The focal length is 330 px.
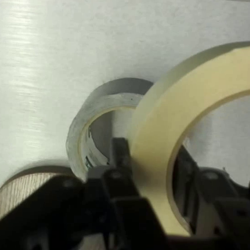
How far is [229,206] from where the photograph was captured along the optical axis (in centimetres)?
10.5

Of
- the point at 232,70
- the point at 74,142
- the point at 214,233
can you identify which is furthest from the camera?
the point at 74,142

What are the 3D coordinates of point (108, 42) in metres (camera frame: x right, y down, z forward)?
(-0.016, -0.074, 0.297)

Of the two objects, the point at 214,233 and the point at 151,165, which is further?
the point at 151,165

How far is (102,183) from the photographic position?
12.4 cm

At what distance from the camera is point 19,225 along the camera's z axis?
0.095 m

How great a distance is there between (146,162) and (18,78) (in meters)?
0.213

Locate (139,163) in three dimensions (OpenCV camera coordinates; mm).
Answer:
(6, 17, 147)

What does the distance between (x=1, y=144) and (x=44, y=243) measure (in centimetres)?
26.9

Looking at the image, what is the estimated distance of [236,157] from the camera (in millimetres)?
327

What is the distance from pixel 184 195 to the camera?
143 millimetres

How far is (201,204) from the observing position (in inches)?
4.76

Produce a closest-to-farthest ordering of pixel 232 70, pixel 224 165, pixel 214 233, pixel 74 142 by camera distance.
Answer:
pixel 214 233, pixel 232 70, pixel 74 142, pixel 224 165

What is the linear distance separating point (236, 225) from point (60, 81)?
0.246 metres

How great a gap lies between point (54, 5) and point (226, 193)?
234mm

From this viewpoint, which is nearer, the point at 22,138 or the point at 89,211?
the point at 89,211

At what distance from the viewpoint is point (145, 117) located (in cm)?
14.4

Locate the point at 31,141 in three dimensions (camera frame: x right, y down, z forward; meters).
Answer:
(-0.098, 0.017, 0.340)

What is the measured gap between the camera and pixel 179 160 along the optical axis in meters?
0.148

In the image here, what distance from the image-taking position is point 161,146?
14.5 cm

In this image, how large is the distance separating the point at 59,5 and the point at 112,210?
23.5 centimetres

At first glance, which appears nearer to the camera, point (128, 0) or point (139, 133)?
point (139, 133)

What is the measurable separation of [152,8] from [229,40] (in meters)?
0.069
